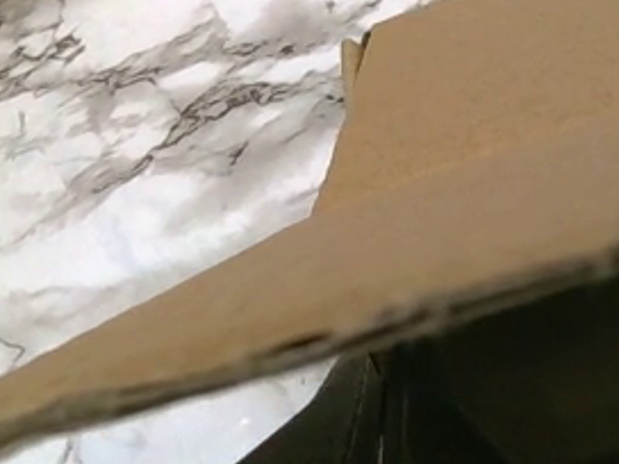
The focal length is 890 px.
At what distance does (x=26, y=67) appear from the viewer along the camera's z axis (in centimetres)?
31.6

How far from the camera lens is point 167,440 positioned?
0.778 feet

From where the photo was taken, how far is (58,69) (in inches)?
12.19

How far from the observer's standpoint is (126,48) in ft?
0.99

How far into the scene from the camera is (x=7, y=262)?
0.28 meters

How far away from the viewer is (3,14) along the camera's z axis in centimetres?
33.2

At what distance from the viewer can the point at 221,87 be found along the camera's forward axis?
27.8 cm

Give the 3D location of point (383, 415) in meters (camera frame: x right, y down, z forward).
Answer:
(0.009, 0.022, 0.106)

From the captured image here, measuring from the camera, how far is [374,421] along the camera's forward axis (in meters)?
0.10

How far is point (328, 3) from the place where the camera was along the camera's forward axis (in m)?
0.27

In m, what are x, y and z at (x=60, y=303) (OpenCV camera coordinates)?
(-0.071, 0.021, 0.270)
